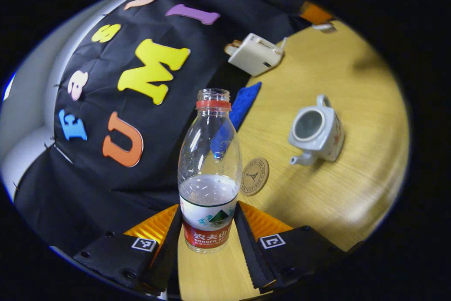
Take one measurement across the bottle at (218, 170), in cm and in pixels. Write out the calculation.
True size ≈ 5.2 cm
Edge pixels: (178, 168), (241, 172)
Size in pixels = sqrt((241 - 178)^2 + (172 - 168)^2) = 63 px
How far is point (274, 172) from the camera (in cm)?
22.9
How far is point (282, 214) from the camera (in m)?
0.159
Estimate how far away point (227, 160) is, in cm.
10.4
